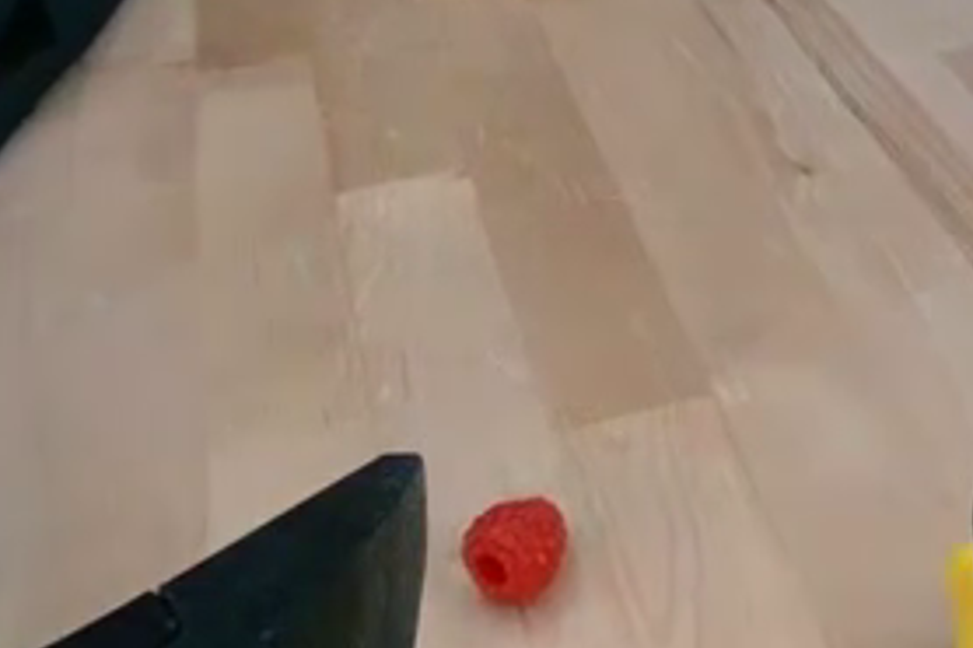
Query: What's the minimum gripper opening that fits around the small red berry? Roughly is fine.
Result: about 25 mm
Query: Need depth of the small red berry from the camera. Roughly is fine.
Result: about 266 mm
